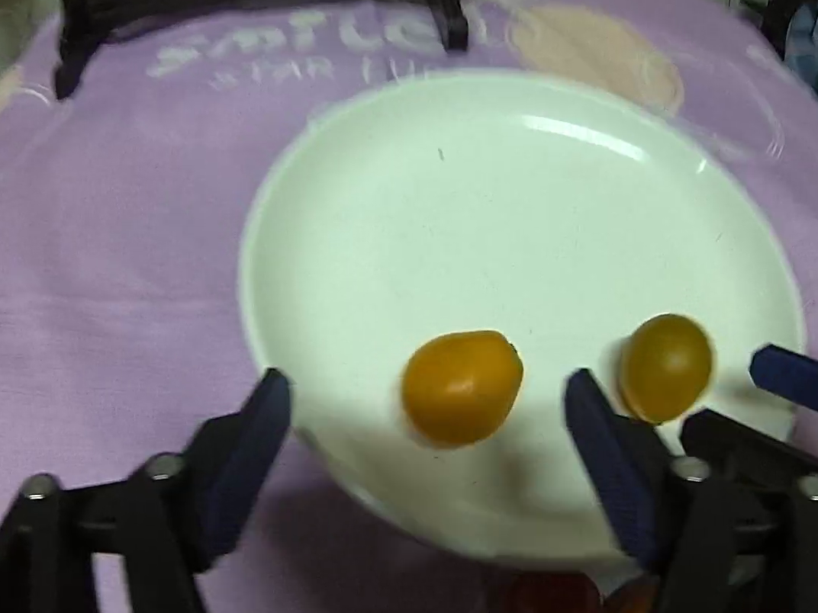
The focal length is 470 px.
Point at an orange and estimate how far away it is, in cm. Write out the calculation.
Location: (462, 381)
Edge pixels: (401, 388), (519, 388)
Size in the image = 519 - 401 = 118 px
Actual size ≈ 3.8 cm
Depth = focal length · actual size / size in the image = 470 · 3.8 / 118 = 15.1 cm
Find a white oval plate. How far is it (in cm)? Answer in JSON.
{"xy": [525, 206], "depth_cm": 23.8}
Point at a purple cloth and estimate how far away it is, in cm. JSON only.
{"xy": [50, 316], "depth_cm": 17.3}
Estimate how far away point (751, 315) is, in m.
0.191
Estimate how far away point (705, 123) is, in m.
0.309
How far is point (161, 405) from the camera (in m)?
0.159
